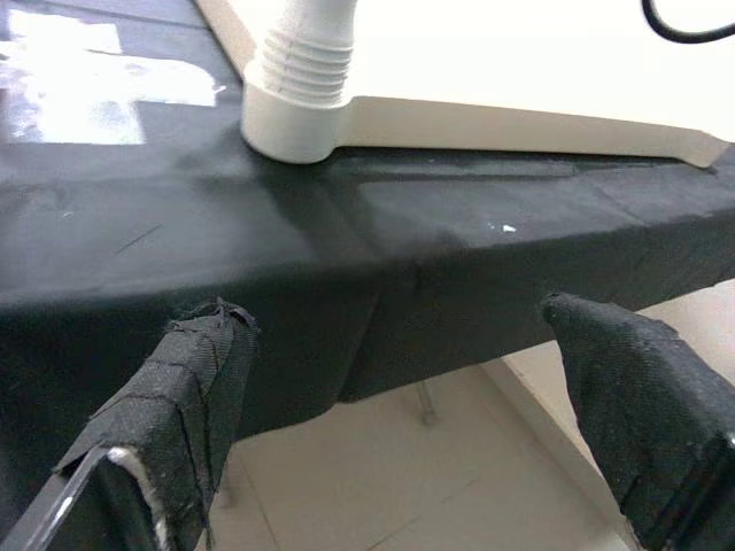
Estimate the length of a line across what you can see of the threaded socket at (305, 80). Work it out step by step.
Real size ≈ 5.1 cm
Endpoints: (243, 77), (345, 83)
Size in pixels = √((345 − 243)² + (83 − 77)²) = 102 px
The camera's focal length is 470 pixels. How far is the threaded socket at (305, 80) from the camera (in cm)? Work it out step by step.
Depth = focal length × real size ÷ size in pixels = 470 × 5.1 ÷ 102 = 23.5 cm
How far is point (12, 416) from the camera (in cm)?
15.0
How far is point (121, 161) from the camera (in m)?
0.199
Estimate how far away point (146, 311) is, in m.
0.156
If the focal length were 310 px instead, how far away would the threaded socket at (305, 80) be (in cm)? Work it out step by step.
Depth = focal length × real size ÷ size in pixels = 310 × 5.1 ÷ 102 = 15.5 cm
